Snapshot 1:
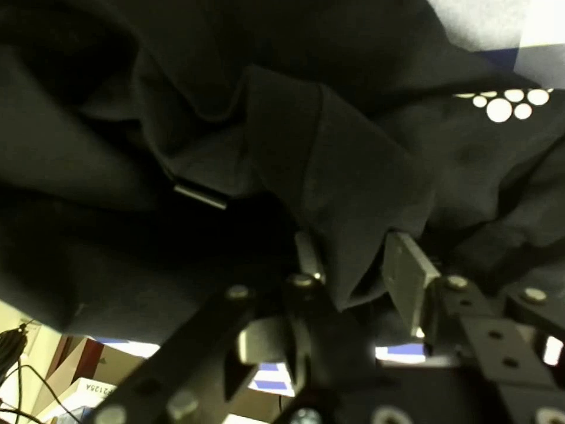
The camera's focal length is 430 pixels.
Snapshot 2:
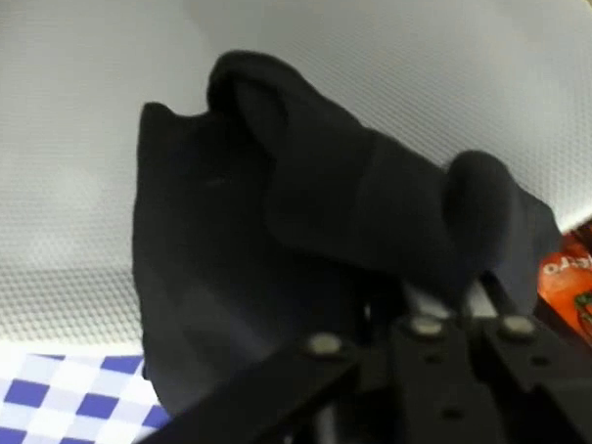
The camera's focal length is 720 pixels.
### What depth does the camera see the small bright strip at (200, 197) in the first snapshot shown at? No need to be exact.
That's 161 mm.

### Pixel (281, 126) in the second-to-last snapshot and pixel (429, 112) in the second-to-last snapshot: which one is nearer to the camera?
Pretty sure it's pixel (281, 126) in the second-to-last snapshot.

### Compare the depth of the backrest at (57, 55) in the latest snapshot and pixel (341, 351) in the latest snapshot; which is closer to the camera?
Pixel (341, 351) in the latest snapshot is nearer.

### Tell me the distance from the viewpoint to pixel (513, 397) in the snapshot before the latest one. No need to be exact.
Somewhere near 77 mm.

